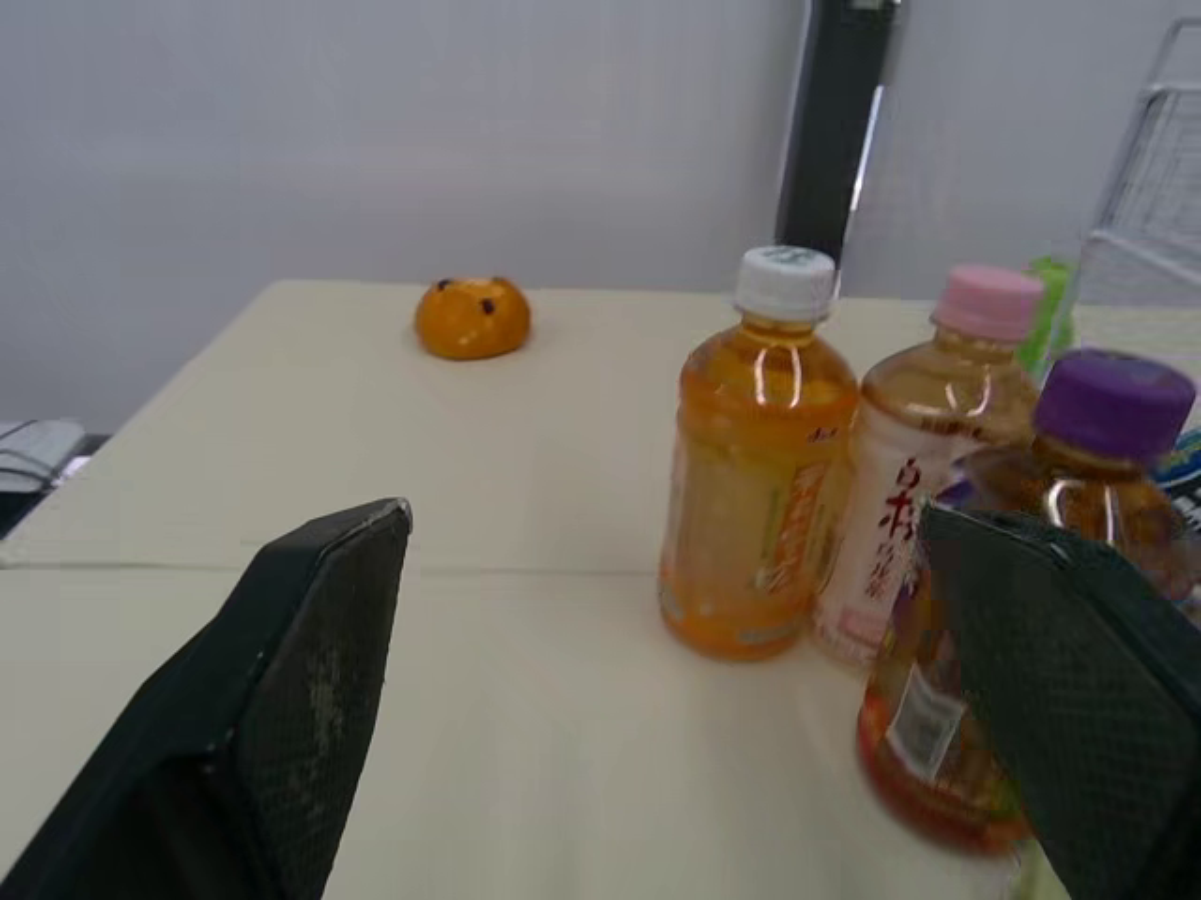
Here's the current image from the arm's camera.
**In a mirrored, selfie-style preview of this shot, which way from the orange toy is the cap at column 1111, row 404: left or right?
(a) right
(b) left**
b

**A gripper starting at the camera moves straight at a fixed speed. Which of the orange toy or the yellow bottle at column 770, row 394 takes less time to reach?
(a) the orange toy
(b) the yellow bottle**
b

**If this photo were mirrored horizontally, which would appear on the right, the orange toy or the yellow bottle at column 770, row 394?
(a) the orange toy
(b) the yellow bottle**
a

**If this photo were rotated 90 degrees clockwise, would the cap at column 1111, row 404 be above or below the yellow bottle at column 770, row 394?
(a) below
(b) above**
a

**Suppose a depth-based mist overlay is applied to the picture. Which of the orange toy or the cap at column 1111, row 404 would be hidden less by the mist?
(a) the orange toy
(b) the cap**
b

